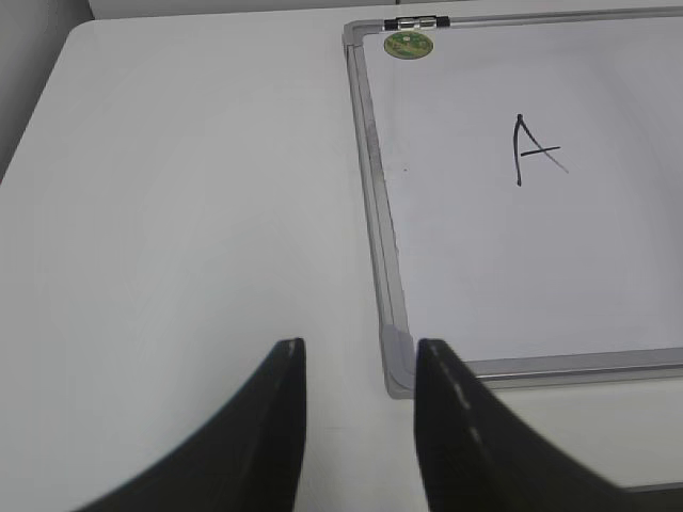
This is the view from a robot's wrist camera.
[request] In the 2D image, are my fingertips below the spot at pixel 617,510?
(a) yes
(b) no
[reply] (b)
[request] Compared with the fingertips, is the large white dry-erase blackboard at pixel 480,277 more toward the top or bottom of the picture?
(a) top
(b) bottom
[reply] (a)
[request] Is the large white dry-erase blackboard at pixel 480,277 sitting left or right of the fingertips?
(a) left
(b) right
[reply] (b)
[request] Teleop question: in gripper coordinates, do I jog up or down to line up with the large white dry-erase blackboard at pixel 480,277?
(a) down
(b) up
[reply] (a)
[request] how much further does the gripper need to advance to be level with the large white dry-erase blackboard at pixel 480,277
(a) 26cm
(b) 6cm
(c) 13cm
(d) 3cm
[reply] (a)
